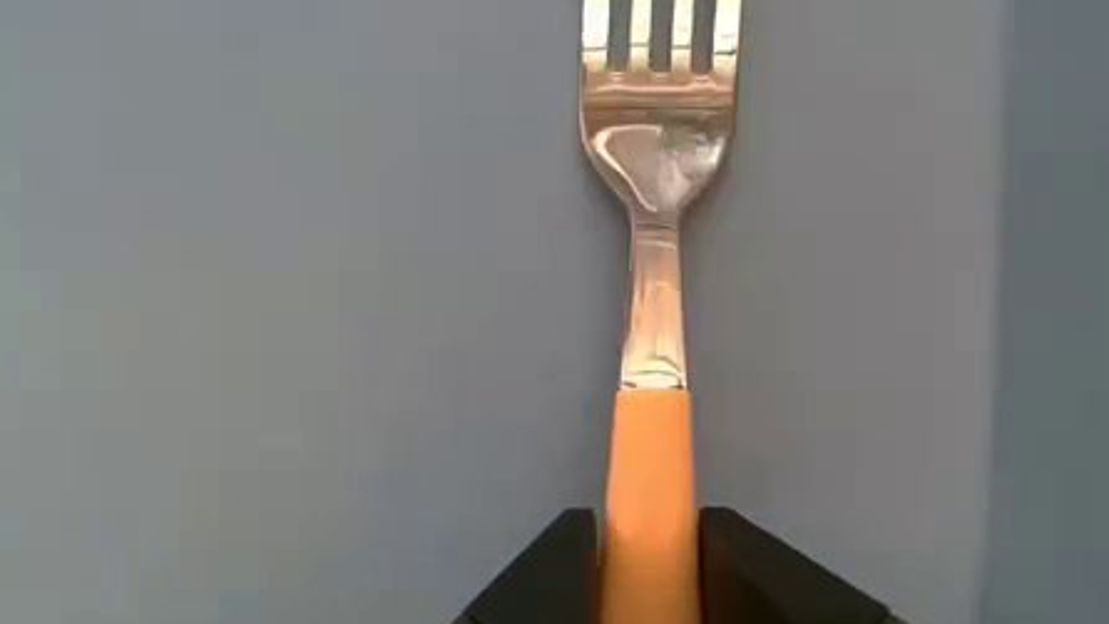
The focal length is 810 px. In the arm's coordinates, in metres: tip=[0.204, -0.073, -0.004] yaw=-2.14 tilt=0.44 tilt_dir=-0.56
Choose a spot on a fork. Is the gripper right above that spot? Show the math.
Fork: pixel (652, 252)
Spot straight below the gripper: (651, 534)
Error right in the image: about 0.000 m
Error up in the image: about 0.039 m
Image right, in the arm's axes = (cos(yaw), sin(yaw)) = (cos(-2.14), sin(-2.14)) = (-0.539, -0.842)
Image up, in the arm's axes = (-sin(yaw), cos(yaw)) = (0.842, -0.539)
Move = error right * image right + error up * image up = 0.000 * (-0.539, -0.842) + 0.039 * (0.842, -0.539) = (0.033, -0.021) m
New position = tip + move = (0.204, -0.073) + (0.033, -0.021) = (0.237, -0.094) m
Length of the move = sqrt(0.033^2 + (-0.021)^2) = 0.039 m
Lined up (within 0.02 m)? 0.039 >= 0.02, so no
